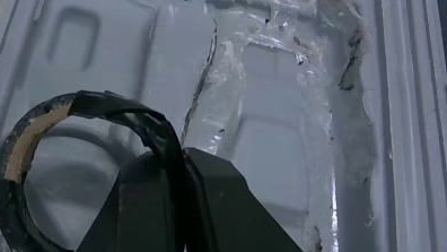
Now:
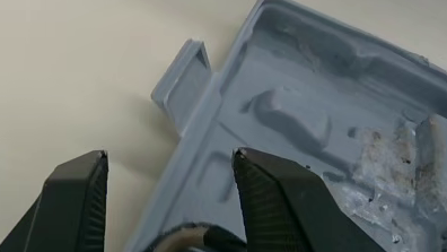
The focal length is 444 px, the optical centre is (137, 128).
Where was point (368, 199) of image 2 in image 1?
[265, 20]
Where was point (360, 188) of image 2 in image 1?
[254, 9]
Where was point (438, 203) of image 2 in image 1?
[342, 5]
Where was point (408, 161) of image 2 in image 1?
out of view
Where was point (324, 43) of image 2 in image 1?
out of view
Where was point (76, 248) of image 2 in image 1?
on the gripper
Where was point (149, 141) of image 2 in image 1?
out of view
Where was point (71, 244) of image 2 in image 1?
on the gripper
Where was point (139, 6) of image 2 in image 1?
out of view
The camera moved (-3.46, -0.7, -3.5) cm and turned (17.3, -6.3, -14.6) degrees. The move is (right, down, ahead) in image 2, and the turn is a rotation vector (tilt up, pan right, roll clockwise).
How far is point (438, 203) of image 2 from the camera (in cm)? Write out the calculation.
Match in image 1: (342, 5)
Lens distortion: too large to triangulate
Estimated depth ≈ 18.3 cm
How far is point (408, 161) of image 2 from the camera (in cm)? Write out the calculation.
Match in image 1: out of view, so can't triangulate
Estimated depth ≈ 19.9 cm
